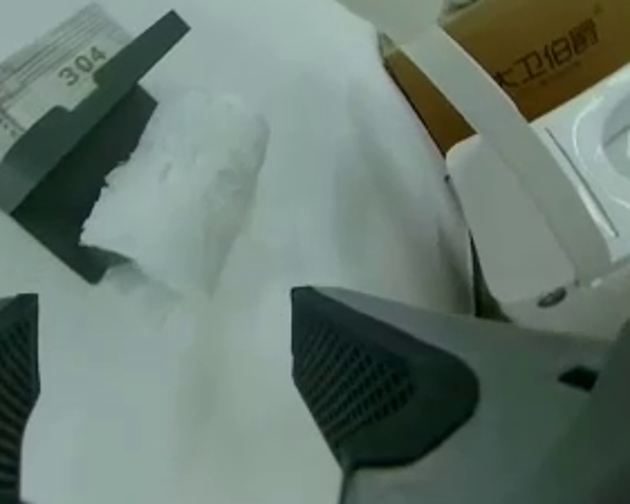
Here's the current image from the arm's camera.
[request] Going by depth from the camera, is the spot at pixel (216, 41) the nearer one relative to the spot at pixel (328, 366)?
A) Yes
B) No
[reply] B) No
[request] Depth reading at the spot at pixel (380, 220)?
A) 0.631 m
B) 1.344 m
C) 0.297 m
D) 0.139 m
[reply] A) 0.631 m
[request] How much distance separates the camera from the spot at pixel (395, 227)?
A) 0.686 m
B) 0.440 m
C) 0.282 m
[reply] A) 0.686 m
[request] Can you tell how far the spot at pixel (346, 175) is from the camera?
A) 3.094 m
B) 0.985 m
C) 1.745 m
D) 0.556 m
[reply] D) 0.556 m
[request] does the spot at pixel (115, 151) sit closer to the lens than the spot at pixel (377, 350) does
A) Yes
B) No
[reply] B) No
